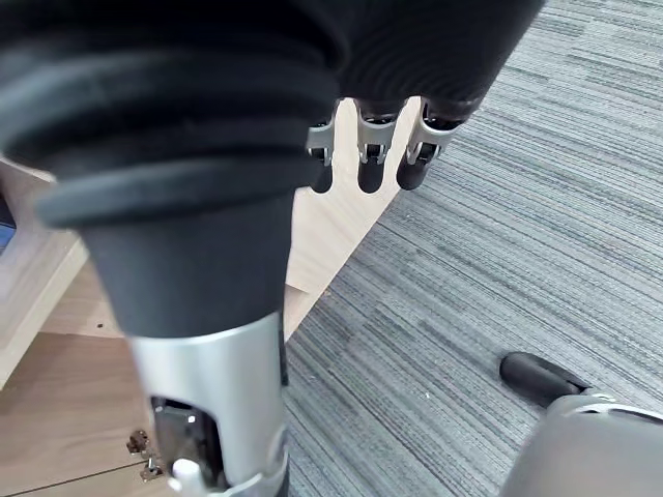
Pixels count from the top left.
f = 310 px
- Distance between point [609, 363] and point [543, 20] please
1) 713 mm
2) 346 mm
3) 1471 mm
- 1) 713 mm
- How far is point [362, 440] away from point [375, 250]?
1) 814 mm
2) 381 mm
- 2) 381 mm
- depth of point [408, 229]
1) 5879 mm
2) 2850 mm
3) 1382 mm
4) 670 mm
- 4) 670 mm
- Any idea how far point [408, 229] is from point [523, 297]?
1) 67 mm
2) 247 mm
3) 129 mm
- 2) 247 mm
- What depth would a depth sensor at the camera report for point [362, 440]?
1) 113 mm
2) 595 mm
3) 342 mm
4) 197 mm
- 2) 595 mm
